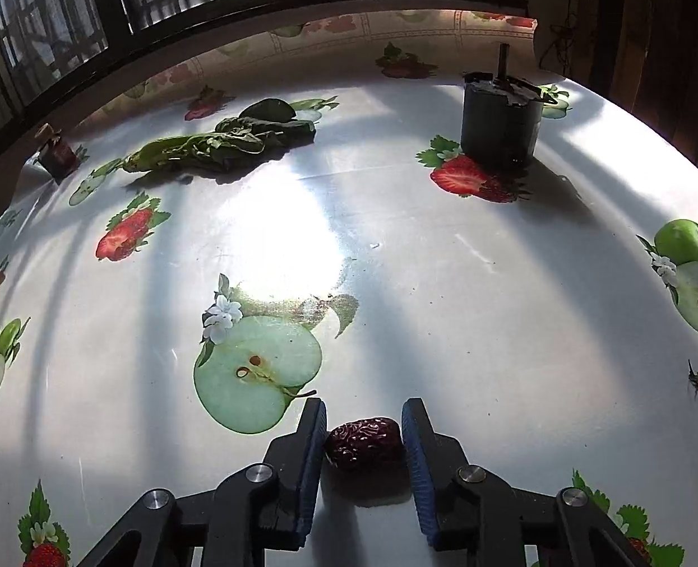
Please tell me whether the spot at pixel (289,230) or the spot at pixel (325,328) is farther from the camera. Answer in JSON.
=> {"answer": "spot at pixel (289,230)"}
Can you see whether the spot at pixel (156,473) or the spot at pixel (245,217) is farther from the camera? Answer in JSON.
=> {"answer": "spot at pixel (245,217)"}
How much more distant from the viewpoint is the spot at pixel (238,120) than the spot at pixel (285,483), in mm? Answer in JSON.
=> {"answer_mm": 187}
From this vantage point, how far off is the spot at pixel (334,86), in mm? Answer in JSON.
=> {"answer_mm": 360}
How far apart are the spot at pixel (289,230) and the spot at pixel (285,483) in real space, point to point, in mm? Answer in JSON.
=> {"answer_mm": 148}
In the actual world, the spot at pixel (238,120) is how far from the spot at pixel (156,473), in mm? Answer in JSON.
=> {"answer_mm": 263}
